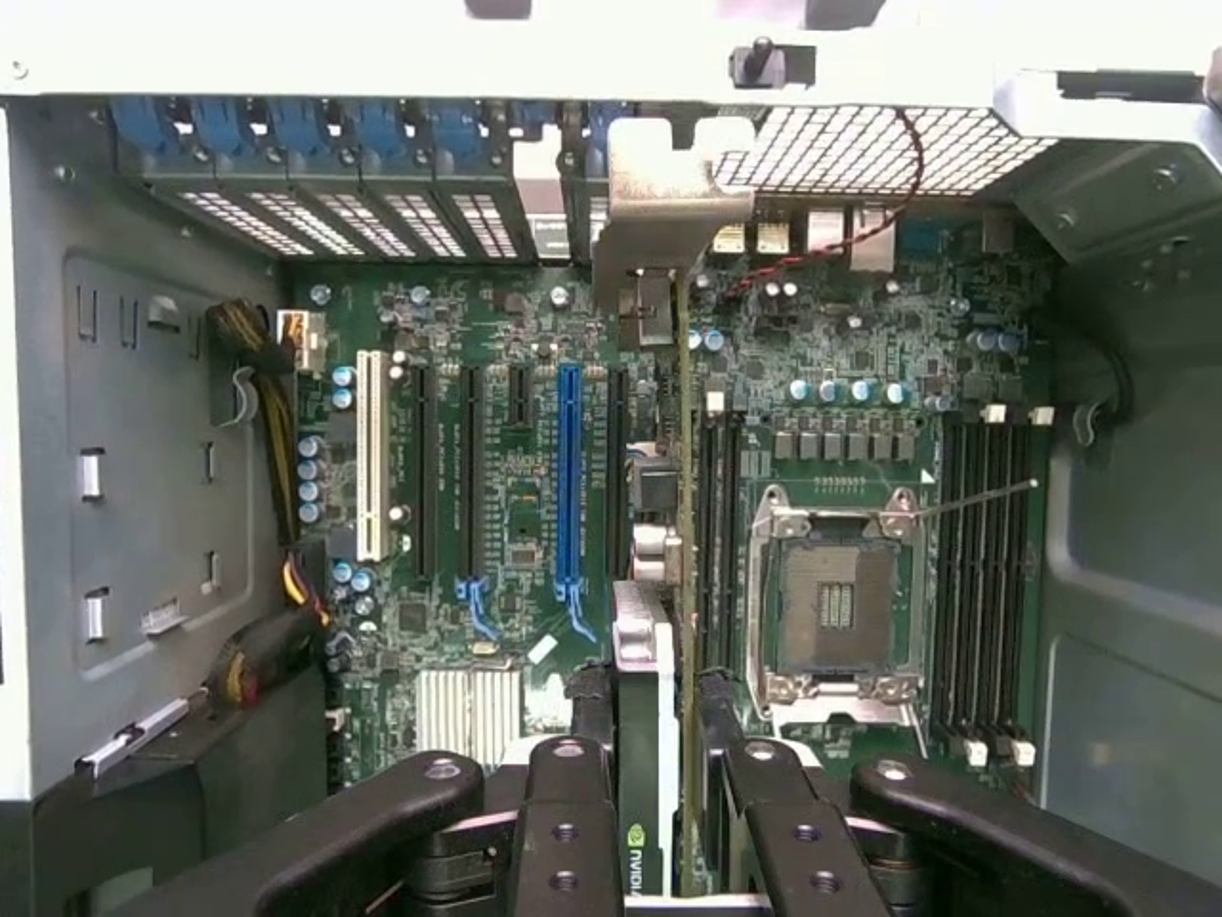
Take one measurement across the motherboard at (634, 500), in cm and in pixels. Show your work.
Physical size ≈ 31.3 cm
Endpoints: (298, 508), (1037, 492)
Size in pixels = √((1037 - 298)² + (508 - 492)²) = 739 px
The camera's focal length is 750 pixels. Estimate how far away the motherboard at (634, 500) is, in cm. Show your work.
Depth = focal length · physical size / size in pixels = 750 · 31.3 / 739 = 31.8 cm
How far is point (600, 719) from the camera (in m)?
0.13
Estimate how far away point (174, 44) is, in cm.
16.3
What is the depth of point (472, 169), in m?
0.21
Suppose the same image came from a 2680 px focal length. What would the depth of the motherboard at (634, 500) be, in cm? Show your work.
Depth = focal length · physical size / size in pixels = 2680 · 31.3 / 739 = 113.5 cm
